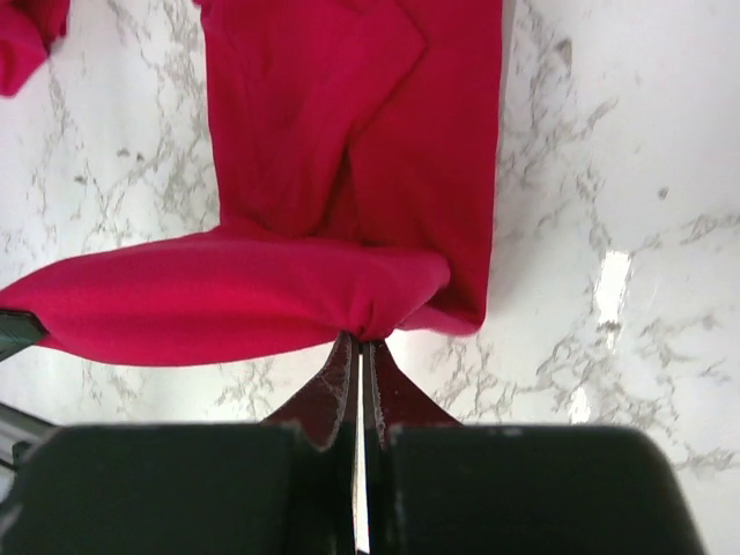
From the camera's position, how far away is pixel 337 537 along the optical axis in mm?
65

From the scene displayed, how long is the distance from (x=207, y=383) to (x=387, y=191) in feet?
0.816

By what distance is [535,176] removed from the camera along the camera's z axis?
0.272 m

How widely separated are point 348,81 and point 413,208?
0.289 feet

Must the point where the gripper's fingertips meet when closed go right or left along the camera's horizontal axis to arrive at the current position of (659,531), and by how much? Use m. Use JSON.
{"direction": "right", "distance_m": 0.021}

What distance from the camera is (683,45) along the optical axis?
23.3 cm

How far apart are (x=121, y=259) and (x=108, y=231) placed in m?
0.284

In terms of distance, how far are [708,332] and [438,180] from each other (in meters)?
0.176

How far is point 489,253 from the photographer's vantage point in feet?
0.918

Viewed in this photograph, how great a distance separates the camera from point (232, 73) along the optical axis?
32.3 cm

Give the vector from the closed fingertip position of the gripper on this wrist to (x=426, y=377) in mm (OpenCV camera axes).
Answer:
(44, 50, 175)

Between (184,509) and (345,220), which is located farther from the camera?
(345,220)

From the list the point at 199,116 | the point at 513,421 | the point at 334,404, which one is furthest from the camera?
the point at 199,116

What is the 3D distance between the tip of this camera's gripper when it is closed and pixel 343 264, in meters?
0.026

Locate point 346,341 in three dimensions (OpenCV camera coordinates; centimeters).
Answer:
(-0.6, 1.8, 13.1)

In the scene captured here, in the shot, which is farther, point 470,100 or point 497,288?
point 497,288

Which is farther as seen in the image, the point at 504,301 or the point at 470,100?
the point at 504,301

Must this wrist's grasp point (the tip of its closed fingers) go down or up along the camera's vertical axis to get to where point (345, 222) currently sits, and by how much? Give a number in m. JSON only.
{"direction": "up", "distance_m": 0.059}

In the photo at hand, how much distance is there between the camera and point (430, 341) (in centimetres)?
31.8

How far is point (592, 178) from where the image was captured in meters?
0.260

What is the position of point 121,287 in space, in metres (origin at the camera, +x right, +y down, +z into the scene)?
(-0.095, 0.003, 0.174)

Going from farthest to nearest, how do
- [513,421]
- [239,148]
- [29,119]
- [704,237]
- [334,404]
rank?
[29,119] → [239,148] → [513,421] → [704,237] → [334,404]

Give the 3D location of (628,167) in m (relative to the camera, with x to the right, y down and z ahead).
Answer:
(0.147, -0.063, 0.252)

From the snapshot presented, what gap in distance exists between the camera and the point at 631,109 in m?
0.247

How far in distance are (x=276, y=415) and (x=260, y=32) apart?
0.298 meters

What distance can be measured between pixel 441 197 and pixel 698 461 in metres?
0.220

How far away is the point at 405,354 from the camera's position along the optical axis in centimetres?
32.7
